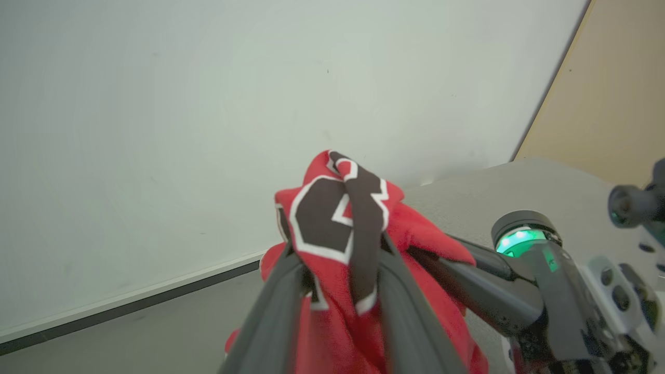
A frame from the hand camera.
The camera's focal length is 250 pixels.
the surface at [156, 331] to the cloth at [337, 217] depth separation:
54.9 cm.
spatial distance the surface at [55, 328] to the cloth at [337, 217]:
87.5 cm.
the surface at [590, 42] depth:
116.8 cm.
